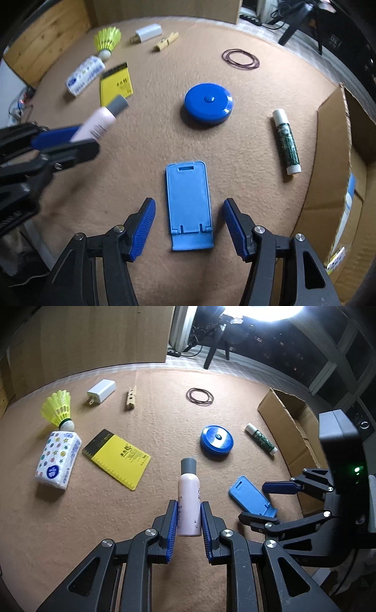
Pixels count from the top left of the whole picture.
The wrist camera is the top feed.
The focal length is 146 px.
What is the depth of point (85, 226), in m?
0.127
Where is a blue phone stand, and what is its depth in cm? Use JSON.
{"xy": [189, 207], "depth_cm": 12.1}
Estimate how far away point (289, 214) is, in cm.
11.5
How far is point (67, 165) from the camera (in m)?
0.075
